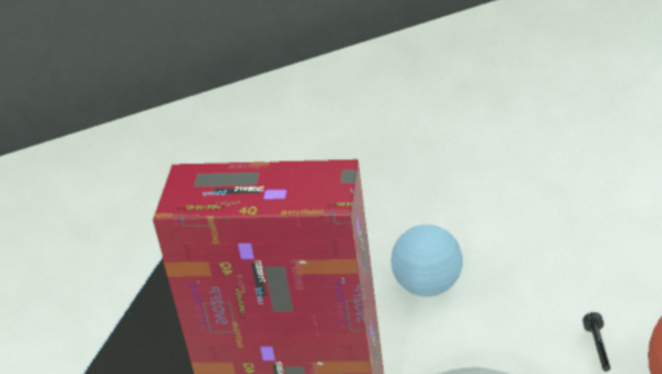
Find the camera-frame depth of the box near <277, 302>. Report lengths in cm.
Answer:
About 50.7 centimetres.
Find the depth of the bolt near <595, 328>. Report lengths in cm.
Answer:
About 60.7 centimetres.
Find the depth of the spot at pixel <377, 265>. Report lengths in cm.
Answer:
About 67.9 centimetres.
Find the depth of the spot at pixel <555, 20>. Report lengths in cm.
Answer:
About 88.1 centimetres.
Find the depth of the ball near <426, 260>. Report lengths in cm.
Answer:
About 62.5 centimetres.
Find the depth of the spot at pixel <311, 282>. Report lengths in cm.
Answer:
About 49.6 centimetres.
